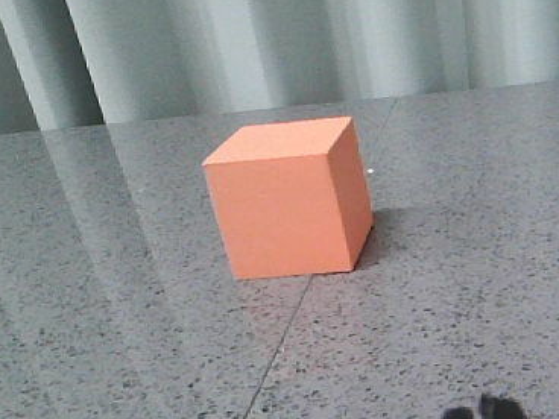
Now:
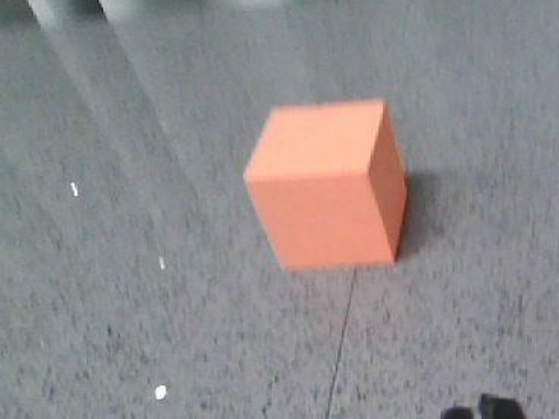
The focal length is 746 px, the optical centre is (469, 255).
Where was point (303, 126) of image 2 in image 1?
[268, 137]
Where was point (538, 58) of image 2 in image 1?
[510, 133]
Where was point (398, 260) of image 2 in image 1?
[357, 269]
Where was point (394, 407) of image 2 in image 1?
[335, 377]
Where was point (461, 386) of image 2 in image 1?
[410, 358]
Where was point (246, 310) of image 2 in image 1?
[190, 310]
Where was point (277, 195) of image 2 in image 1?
[233, 187]
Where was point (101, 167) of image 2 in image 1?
[69, 217]
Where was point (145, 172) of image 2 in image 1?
[112, 218]
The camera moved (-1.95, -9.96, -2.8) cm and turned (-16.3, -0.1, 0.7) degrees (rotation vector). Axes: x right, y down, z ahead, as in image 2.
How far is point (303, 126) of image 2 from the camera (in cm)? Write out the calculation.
In image 1: (268, 137)
Lens distortion: small
Without the rotation = (268, 137) rotated by (16.3, 0.1, -0.7) degrees = (248, -94)
Disparity in y = -94 - 126 = -220 px
Pixels from centre = -94 - 255 = -349 px
Depth = (focal length * move down - pixels from centre * move ahead) / disparity = (746 * (-9.96) - (-349) * (-2.8)) / (-220) = (-7430.16 - 977.2) / (-220) = -8407.36 / (-220) = 38.2 cm
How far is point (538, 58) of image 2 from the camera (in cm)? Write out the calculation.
In image 1: (510, 133)
Lens distortion: small
Without the rotation = (510, 133) rotated by (16.3, 0.1, -0.7) degrees = (512, -103)
Disparity in y = -103 - 58 = -161 px
Pixels from centre = -103 - 255 = -358 px
Depth = (focal length * move down - pixels from centre * move ahead) / disparity = (746 * (-9.96) - (-358) * (-2.8)) / (-161) = (-7430.16 - 1002.4) / (-161) = -8432.56 / (-161) = 52.4 cm
